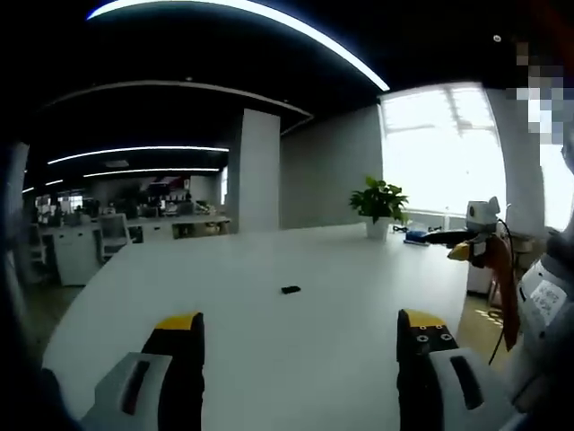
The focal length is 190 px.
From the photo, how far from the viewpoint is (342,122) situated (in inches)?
118.58

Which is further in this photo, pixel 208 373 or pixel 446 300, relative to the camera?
pixel 446 300

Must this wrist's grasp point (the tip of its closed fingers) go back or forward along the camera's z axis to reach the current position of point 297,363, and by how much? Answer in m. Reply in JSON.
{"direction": "forward", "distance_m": 0.070}

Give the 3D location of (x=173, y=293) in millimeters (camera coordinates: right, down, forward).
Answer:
(-271, 150, 341)

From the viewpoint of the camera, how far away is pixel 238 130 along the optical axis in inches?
121.53

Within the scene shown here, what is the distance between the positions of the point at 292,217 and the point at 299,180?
841 mm

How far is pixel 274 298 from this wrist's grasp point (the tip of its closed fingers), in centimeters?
27.2

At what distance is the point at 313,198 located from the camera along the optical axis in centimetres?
370.7

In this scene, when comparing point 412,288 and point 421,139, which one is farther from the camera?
point 421,139

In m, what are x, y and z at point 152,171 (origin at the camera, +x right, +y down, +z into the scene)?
(-3.905, -1.490, 3.939)

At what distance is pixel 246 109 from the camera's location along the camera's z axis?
293.3 centimetres

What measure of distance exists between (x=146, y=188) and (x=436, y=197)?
20.364ft

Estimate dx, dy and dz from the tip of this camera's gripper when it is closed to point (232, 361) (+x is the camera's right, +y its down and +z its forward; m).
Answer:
(-0.077, 0.122, 0.063)

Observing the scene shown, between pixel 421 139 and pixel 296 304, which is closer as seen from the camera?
pixel 296 304

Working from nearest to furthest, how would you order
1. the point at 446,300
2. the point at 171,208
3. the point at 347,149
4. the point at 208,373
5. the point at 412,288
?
the point at 208,373 < the point at 446,300 < the point at 412,288 < the point at 347,149 < the point at 171,208

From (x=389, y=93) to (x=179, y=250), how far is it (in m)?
3.21

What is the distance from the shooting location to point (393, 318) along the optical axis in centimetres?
27.9

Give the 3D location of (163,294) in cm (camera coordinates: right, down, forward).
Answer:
(-29.2, 15.1, 32.8)

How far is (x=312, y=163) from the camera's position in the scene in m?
3.67

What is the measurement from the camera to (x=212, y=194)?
4900 mm

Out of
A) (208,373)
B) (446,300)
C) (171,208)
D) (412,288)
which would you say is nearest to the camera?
(208,373)

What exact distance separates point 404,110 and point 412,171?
946 millimetres

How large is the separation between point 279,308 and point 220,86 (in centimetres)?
304.1

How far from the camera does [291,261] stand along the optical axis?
2.066ft

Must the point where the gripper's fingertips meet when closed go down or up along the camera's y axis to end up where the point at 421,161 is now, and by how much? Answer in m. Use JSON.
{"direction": "up", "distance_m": 0.918}

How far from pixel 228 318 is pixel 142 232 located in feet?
7.94

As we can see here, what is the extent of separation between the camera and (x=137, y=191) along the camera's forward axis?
3776 millimetres
